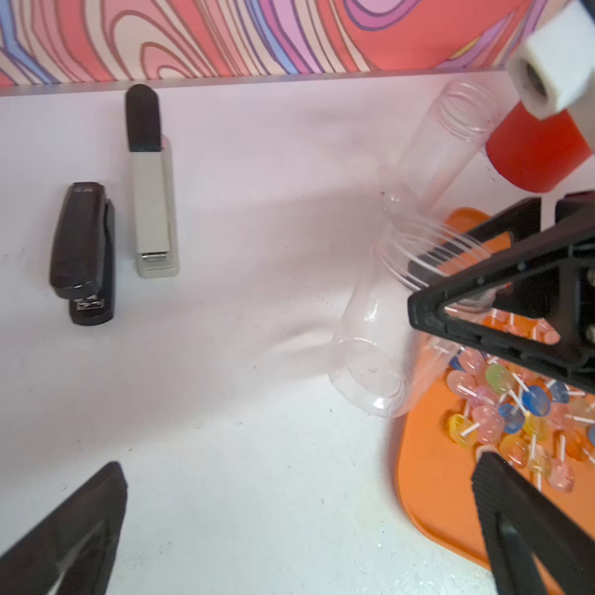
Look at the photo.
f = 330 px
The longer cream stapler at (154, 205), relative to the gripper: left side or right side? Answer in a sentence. To reach the longer cream stapler at (154, 205), the hand has to go left.
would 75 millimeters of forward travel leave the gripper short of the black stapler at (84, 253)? yes
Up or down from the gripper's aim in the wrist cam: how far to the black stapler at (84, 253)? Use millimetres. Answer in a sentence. The vertical component of the black stapler at (84, 253)'s offset from the gripper axis, in the wrist image, is 8 millimeters up.
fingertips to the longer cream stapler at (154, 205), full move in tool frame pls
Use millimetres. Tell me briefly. Go 102 millimeters left, 28 millimeters up and 197 millimeters forward.
